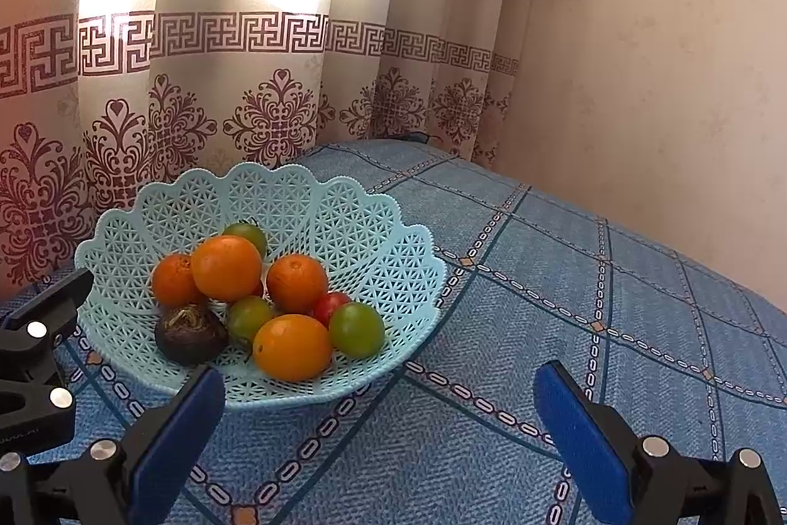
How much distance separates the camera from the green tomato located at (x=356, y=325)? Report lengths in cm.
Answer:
19.6 cm.
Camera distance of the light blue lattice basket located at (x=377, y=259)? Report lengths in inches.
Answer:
Depth: 10.7 in.
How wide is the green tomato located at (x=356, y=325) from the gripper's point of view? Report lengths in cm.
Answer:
It measures about 2.9 cm.
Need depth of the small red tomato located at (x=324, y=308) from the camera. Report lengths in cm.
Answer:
Its depth is about 22.2 cm.
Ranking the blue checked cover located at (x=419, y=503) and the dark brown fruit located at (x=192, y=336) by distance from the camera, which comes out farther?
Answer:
The dark brown fruit is further.
